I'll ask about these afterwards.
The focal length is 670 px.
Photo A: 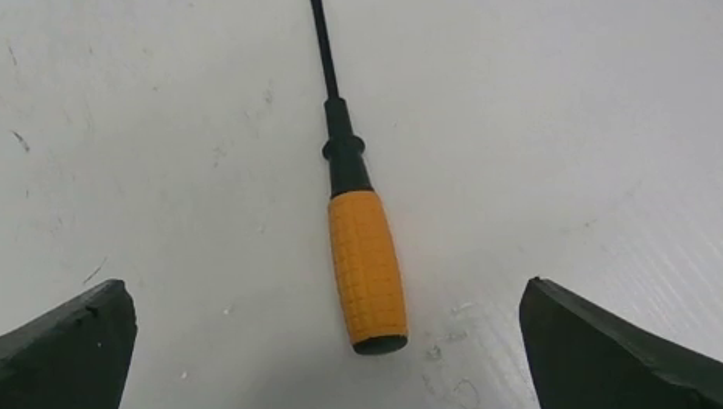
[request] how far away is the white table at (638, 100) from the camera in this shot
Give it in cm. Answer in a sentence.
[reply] The camera is separated from the white table at (638, 100) by 25.4 centimeters.
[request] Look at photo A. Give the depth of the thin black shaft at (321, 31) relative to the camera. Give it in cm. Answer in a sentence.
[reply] In camera coordinates, the thin black shaft at (321, 31) has a depth of 27.3 centimeters.
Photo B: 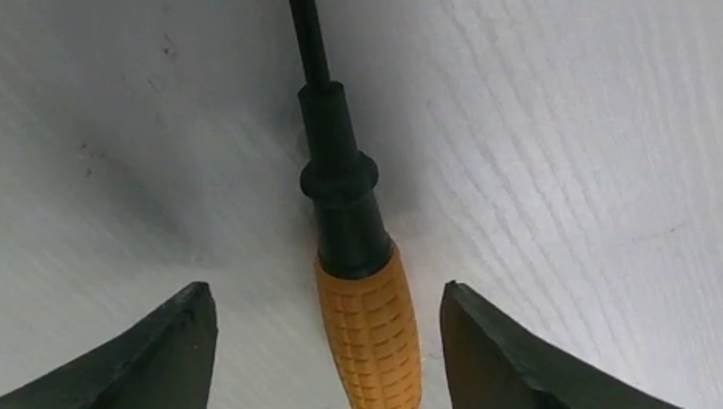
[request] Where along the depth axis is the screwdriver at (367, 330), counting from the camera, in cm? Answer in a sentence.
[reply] Seen from the camera, the screwdriver at (367, 330) lies at a depth of 15.3 centimeters.
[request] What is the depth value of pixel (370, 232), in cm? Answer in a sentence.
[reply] The z-distance from the camera to pixel (370, 232) is 14.5 centimeters.
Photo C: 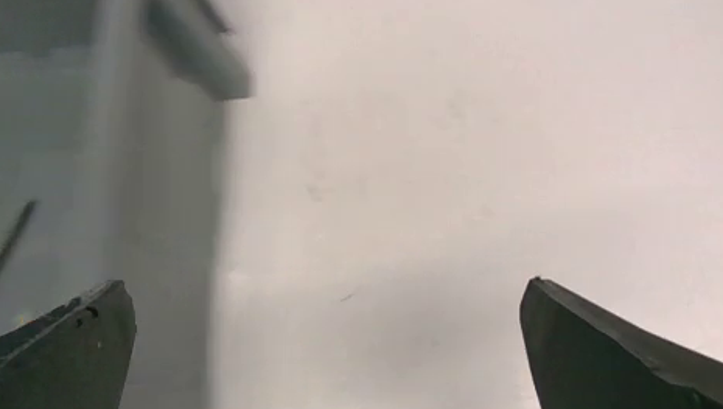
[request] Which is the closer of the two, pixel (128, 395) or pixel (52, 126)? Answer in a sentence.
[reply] Between pixel (52, 126) and pixel (128, 395), the nearer to the camera turns out to be pixel (128, 395).
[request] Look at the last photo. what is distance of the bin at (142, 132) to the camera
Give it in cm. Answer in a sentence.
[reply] In camera coordinates, the bin at (142, 132) has a depth of 29.5 centimeters.
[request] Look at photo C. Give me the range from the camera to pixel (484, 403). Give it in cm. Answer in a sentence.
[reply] Pixel (484, 403) has a depth from the camera of 37.7 centimeters.
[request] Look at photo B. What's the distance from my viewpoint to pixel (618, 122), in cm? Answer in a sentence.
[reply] Seen from the camera, pixel (618, 122) lies at a depth of 14.9 centimeters.
